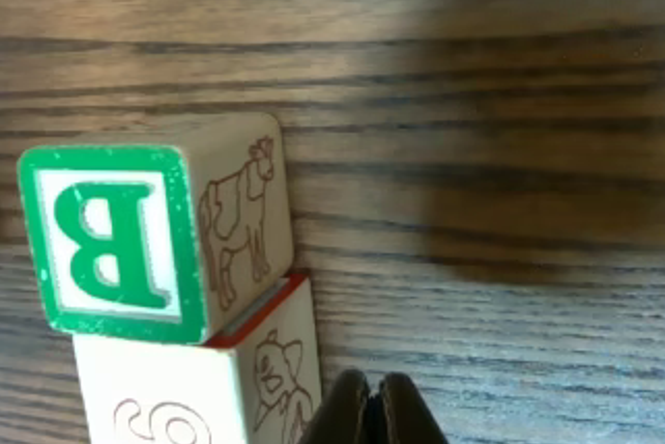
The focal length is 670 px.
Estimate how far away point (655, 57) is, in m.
0.098
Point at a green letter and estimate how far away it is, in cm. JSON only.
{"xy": [131, 291], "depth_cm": 9.8}
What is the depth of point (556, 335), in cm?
11.2
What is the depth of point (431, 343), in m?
0.120
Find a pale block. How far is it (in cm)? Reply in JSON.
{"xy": [154, 198], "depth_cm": 9.4}
